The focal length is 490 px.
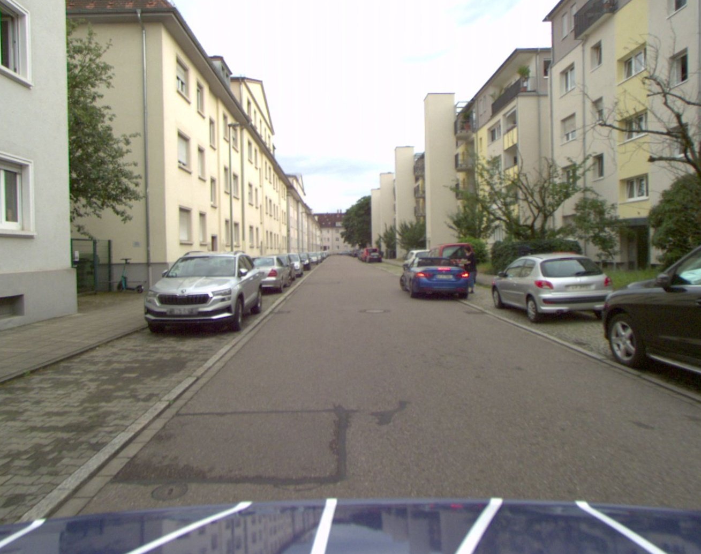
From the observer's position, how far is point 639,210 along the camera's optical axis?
843 inches

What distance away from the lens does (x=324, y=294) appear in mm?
18263

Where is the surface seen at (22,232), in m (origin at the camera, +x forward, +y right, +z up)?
(9.73, -6.76, 0.91)

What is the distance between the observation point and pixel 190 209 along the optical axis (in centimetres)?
2075

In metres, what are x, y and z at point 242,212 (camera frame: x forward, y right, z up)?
(32.17, -7.28, 4.35)

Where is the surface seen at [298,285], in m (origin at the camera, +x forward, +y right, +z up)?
(23.20, -2.55, -0.39)

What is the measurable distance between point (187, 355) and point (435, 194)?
40.9 m

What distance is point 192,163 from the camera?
2091cm

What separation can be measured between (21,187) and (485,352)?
31.5 feet

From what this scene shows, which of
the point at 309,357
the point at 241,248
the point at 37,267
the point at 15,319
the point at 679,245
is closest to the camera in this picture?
the point at 309,357

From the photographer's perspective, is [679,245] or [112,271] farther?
[112,271]

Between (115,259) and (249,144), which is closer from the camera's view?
(115,259)

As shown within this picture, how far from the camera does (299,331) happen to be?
10387 millimetres

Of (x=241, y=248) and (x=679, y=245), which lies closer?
(x=679, y=245)

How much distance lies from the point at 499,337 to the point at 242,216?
82.2 feet

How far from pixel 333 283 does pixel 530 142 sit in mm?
19513

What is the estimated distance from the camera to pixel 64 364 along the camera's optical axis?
23.6 feet

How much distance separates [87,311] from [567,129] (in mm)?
26229

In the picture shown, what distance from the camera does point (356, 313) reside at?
13122mm

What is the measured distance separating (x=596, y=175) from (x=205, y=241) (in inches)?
780

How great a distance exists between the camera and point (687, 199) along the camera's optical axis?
555 inches

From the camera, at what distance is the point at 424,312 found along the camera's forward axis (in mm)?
13632

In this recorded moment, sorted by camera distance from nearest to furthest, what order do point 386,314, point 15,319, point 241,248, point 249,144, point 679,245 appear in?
1. point 15,319
2. point 386,314
3. point 679,245
4. point 241,248
5. point 249,144
